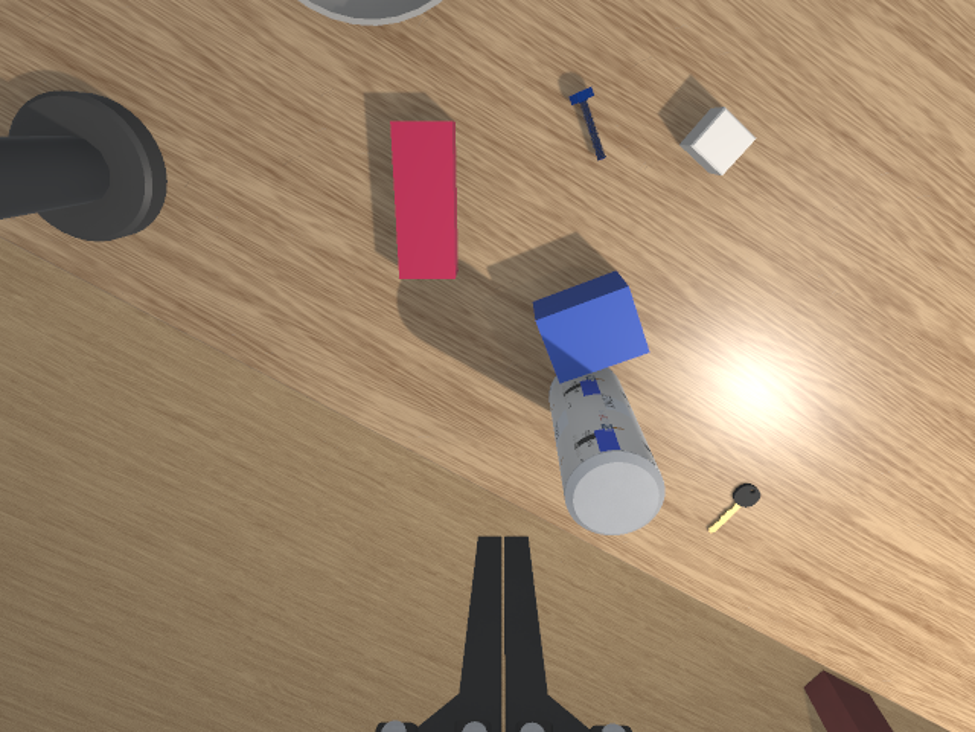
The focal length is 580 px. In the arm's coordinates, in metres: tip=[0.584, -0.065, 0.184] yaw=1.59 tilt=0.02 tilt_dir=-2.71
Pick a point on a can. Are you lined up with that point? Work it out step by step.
Can: at (604, 456)
Where the gripper would land: (505, 310)
Offset right in the picture ≈ 0.051 m
Offset up in the picture ≈ -0.039 m
Picture right, in the arm's axes = (cos(yaw), sin(yaw)) = (cos(1.59), sin(1.59)) = (-0.019, 1.000)
Picture up, in the arm's axes = (-sin(yaw), cos(yaw)) = (-1.000, -0.019)
Move = offset right · picture right + offset up · picture up = 0.051 · (-0.019, 1.000) + (-0.039) · (-1.000, -0.019) = (0.038, 0.052) m
New position = tip + move = (0.584, -0.065) + (0.038, 0.052) = (0.622, -0.013) m
Length of the move = √(0.038² + 0.052²) = 0.064 m
Lined up (within 0.02 m)? 0.064 ≥ 0.02, so no
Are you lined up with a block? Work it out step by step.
Block: at (590, 327)
Where the gripper would land: (505, 310)
Offset right in the picture ≈ 0.053 m
Offset up in the picture ≈ 0.002 m
Picture right, in the arm's axes = (cos(yaw), sin(yaw)) = (cos(1.59), sin(1.59)) = (-0.019, 1.000)
Picture up, in the arm's axes = (-sin(yaw), cos(yaw)) = (-1.000, -0.019)
Move = offset right · picture right + offset up · picture up = 0.053 · (-0.019, 1.000) + 0.002 · (-1.000, -0.019) = (-0.003, 0.053) m
New position = tip + move = (0.584, -0.065) + (-0.003, 0.053) = (0.581, -0.012) m
Length of the move = √((-0.003)² + 0.053²) = 0.053 m
Lined up (within 0.02 m)? 0.053 ≥ 0.02, so no
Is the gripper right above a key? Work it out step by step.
Key: at (741, 500)
Where the gripper would land: (505, 310)
Offset right in the picture ≈ 0.186 m
Offset up in the picture ≈ -0.155 m
Picture right, in the arm's axes = (cos(yaw), sin(yaw)) = (cos(1.59), sin(1.59)) = (-0.019, 1.000)
Picture up, in the arm's axes = (-sin(yaw), cos(yaw)) = (-1.000, -0.019)
Move = offset right · picture right + offset up · picture up = 0.186 · (-0.019, 1.000) + (-0.155) · (-1.000, -0.019) = (0.151, 0.189) m
New position = tip + move = (0.584, -0.065) + (0.151, 0.189) = (0.735, 0.124) m
Length of the move = √(0.151² + 0.189²) = 0.242 m
Lined up (within 0.02 m)? 0.242 ≥ 0.02, so no
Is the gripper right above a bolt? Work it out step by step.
Bolt: at (588, 118)
Where the gripper would land: (505, 310)
Offset right in the picture ≈ 0.049 m
Offset up in the picture ≈ 0.123 m
Picture right, in the arm's axes = (cos(yaw), sin(yaw)) = (cos(1.59), sin(1.59)) = (-0.019, 1.000)
Picture up, in the arm's axes = (-sin(yaw), cos(yaw)) = (-1.000, -0.019)
Move = offset right · picture right + offset up · picture up = 0.049 · (-0.019, 1.000) + 0.123 · (-1.000, -0.019) = (-0.124, 0.047) m
New position = tip + move = (0.584, -0.065) + (-0.124, 0.047) = (0.460, -0.018) m
Length of the move = √((-0.124)² + 0.047²) = 0.133 m
Lined up (within 0.02 m)? 0.133 ≥ 0.02, so no
